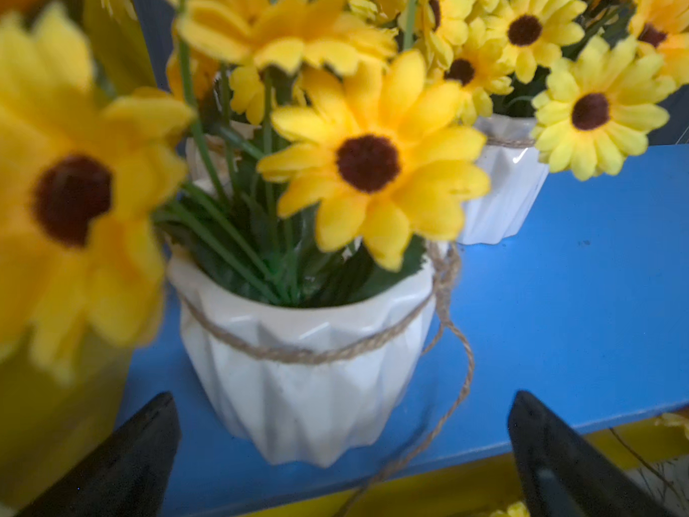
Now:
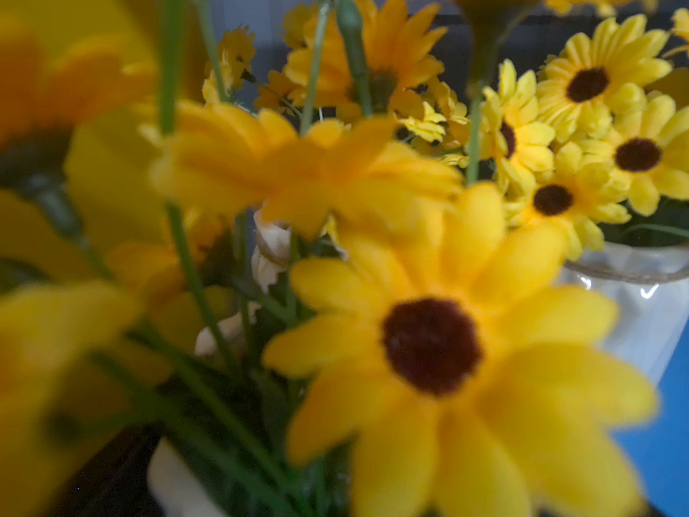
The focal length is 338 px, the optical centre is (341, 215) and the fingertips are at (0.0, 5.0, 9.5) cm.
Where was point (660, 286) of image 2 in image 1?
[527, 150]
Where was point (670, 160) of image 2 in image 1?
[546, 34]
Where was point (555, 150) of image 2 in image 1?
[468, 24]
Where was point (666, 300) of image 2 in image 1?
[530, 161]
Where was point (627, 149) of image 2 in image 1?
[517, 25]
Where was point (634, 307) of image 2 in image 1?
[507, 166]
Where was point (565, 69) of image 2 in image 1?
out of view
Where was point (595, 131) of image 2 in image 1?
[488, 4]
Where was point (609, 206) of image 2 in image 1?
[499, 80]
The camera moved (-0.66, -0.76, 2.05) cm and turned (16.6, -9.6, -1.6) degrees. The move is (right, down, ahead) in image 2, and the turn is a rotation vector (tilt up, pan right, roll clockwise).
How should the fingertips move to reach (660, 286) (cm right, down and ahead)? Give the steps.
Same point in image 1: (527, 150)
Lens distortion: small
Corrected for the turn = (527, 150) rotated by (-16.6, 9.6, 1.6) degrees = (607, 254)
Shift in x = 607 - 660 = -53 px
Pixels from centre = 607 - 341 = 266 px
Depth = (focal length · move right - pixels from centre · move ahead) / shift = (338 · (-0.66) - 266 · 2.05) / (-53) = (-223.08 - 545.3) / (-53) = -768.38 / (-53) = 14.5 cm
Right of the camera = (x - centre x) · depth / focal length = (660 - 341) · 14.5 / 338 = 13.7 cm
Down from the camera = (y - centre y) · depth / focal length = (286 - 215) · 14.5 / 338 = 3.0 cm
Offset = (right, down, depth) - fingertips = (13.7, 3.0, 14.5) - (0.0, 5.0, 9.5) = (13.7, -2.0, 5.0) cm
If I closed now, would that point be between the fingertips? no
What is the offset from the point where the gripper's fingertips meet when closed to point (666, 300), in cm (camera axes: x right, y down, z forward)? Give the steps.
Same point in image 1: (530, 161)
Lens distortion: small
Corrected for the turn = (530, 161) rotated by (-16.6, 9.6, 1.6) degrees = (613, 266)
Shift in x = 613 - 666 = -53 px
Pixels from centre = 613 - 341 = 272 px
Depth = (focal length · move right - pixels from centre · move ahead) / shift = (338 · (-0.66) - 272 · 2.05) / (-53) = (-223.08 - 557.6) / (-53) = -780.68 / (-53) = 14.7 cm
Right of the camera ≈ 14.2 cm
Down from the camera ≈ 3.5 cm
Offset = (right, down, depth) - fingertips = (14.2, 3.5, 14.7) - (0.0, 5.0, 9.5) = (14.2, -1.5, 5.2) cm
If I closed now, would that point be between the fingertips? no
